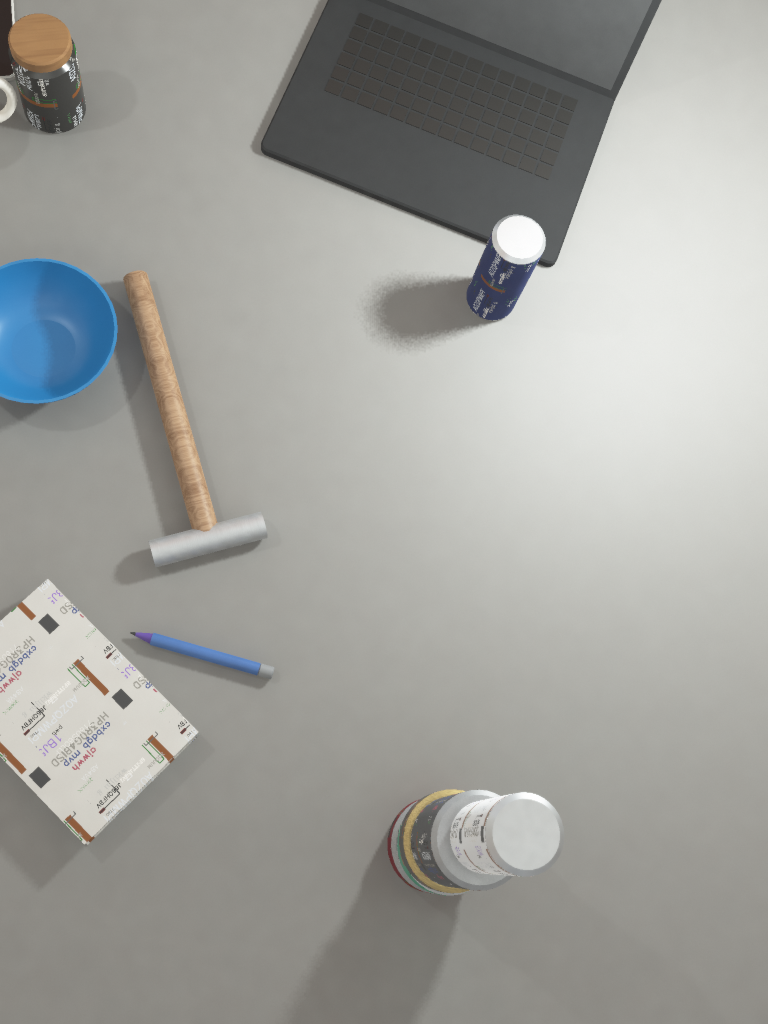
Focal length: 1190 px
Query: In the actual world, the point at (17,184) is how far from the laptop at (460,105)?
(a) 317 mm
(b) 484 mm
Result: (b) 484 mm
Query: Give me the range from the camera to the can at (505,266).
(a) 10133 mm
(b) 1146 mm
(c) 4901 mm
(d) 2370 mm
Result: (b) 1146 mm
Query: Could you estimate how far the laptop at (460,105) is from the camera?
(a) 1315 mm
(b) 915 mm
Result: (a) 1315 mm
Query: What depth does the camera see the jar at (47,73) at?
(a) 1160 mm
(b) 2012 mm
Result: (a) 1160 mm
